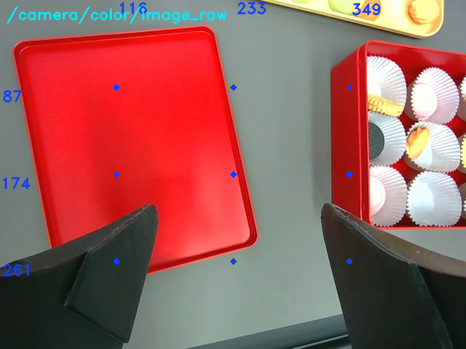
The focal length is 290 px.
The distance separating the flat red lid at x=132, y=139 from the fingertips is 19.3 centimeters.
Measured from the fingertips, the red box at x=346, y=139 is 21.6 centimeters away.
